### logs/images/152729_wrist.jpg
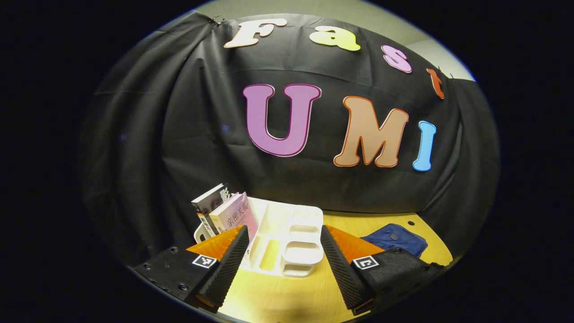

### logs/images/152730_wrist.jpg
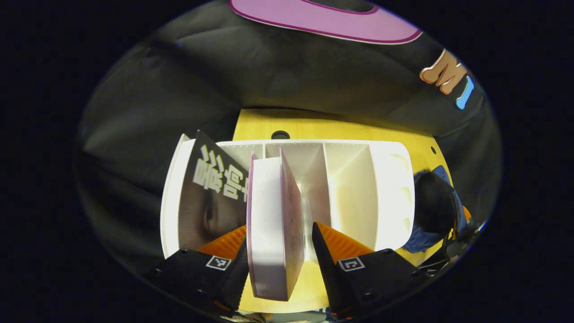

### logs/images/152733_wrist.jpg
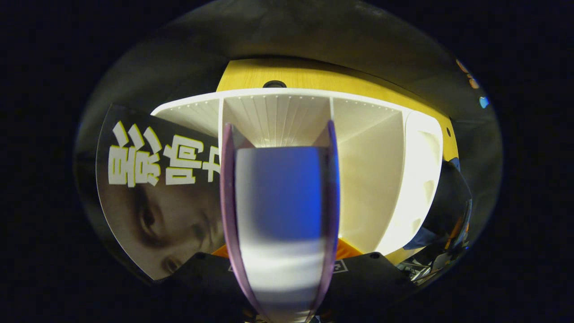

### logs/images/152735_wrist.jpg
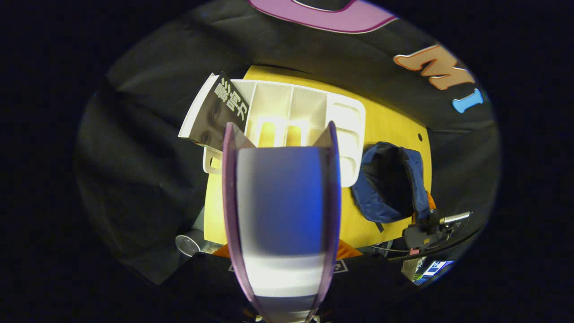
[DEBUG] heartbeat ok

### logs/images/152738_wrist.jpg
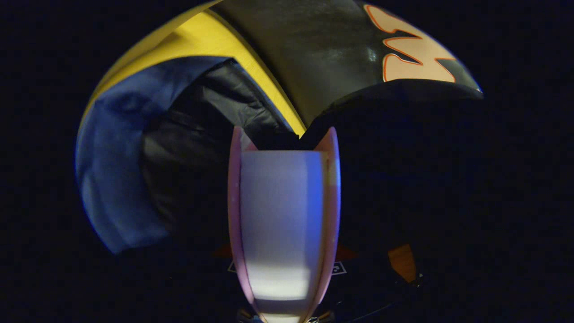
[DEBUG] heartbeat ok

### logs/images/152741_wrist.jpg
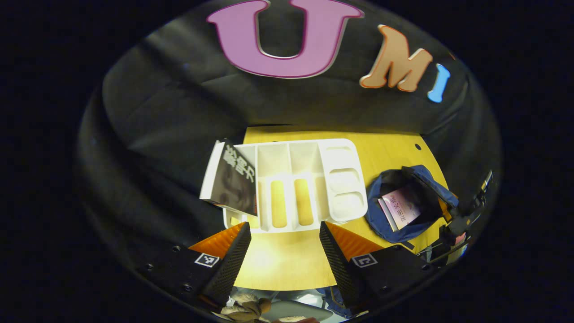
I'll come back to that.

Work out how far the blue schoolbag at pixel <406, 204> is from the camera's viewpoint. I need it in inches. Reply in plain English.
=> About 15.2 inches.
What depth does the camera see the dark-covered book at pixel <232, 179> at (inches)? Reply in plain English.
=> I'd estimate 12.2 inches.
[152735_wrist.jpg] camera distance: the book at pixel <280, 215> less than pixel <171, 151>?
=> yep
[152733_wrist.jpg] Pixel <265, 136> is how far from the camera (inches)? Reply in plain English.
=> Its depth is about 7.6 inches.
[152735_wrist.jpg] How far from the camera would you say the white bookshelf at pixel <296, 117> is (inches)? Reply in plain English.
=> Close to 16.8 inches.
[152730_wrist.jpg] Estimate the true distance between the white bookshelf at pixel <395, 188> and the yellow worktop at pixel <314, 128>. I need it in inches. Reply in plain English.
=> It's about 13.8 inches.
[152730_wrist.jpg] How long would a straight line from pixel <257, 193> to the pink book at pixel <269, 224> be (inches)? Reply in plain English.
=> Around 1.1 inches.
